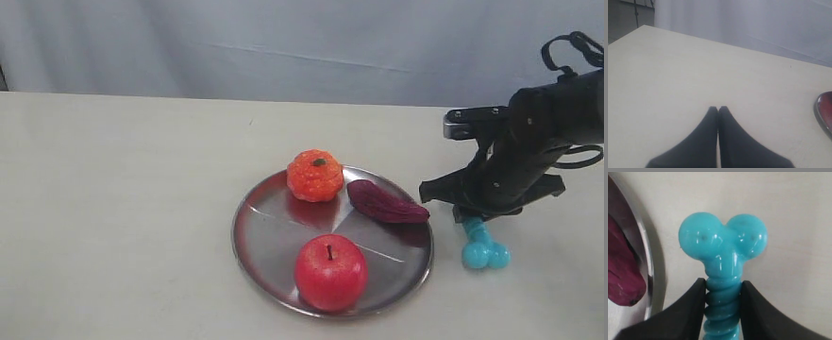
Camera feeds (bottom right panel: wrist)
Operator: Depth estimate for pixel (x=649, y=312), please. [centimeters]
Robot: Close to 12.7 cm.
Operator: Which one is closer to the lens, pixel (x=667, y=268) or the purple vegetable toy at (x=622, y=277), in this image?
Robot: Closer: the purple vegetable toy at (x=622, y=277)
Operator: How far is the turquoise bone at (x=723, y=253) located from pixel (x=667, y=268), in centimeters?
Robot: Somewhere around 5.9 cm.
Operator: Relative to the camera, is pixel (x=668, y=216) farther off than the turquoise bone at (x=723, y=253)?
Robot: yep
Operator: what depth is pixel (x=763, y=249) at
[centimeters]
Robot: I'd estimate 11.5 cm.
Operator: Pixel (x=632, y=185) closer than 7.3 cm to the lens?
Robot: nope
